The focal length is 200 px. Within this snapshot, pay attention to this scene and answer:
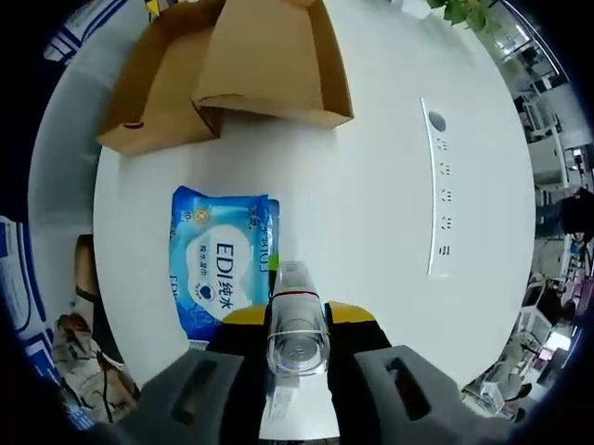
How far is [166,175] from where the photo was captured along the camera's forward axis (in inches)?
8.49

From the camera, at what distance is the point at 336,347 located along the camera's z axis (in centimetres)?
6.5

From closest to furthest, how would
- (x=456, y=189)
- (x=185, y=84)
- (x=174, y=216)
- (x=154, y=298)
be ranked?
(x=185, y=84)
(x=174, y=216)
(x=154, y=298)
(x=456, y=189)

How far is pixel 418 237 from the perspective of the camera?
0.767ft

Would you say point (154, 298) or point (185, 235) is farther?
point (154, 298)

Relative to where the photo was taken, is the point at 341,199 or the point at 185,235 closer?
the point at 185,235

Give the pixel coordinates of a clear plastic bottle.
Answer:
(297,324)

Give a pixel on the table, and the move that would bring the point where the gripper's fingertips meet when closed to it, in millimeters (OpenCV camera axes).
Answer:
(370, 184), offset (80, -98, 102)

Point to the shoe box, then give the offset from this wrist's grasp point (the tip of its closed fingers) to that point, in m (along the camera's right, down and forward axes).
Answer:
(232,65), offset (-0.078, -0.214, 0.019)

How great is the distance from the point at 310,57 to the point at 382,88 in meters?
0.12

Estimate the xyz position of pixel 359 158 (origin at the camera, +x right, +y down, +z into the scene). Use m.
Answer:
(0.078, -0.077, 0.229)

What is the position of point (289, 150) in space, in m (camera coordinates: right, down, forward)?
(-0.010, -0.082, 0.224)

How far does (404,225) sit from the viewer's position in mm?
233

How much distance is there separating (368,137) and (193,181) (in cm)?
23.3

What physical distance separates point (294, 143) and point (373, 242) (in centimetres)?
15.6

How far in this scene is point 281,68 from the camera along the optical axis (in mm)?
180

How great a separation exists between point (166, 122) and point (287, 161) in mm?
147

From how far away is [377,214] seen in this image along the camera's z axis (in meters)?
0.23

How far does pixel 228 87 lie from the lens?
148 mm

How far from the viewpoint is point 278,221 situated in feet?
0.72
